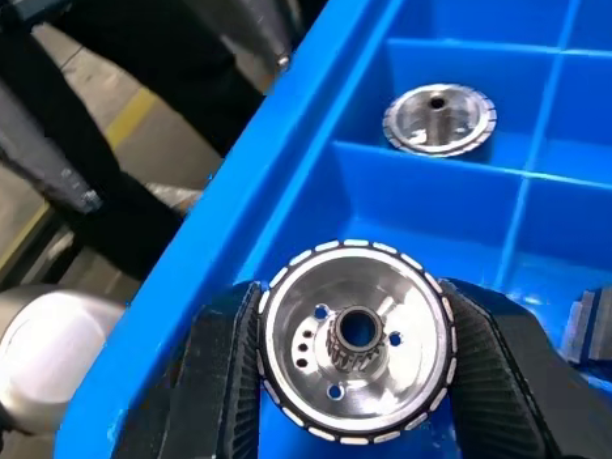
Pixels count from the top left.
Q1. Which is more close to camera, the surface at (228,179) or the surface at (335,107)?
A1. surface at (228,179)

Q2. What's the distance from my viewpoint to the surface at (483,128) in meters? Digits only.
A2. 0.159

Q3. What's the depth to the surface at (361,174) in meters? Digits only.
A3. 0.154

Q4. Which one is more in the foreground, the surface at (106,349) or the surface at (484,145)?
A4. surface at (106,349)

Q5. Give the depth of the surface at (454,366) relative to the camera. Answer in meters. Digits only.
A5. 0.088

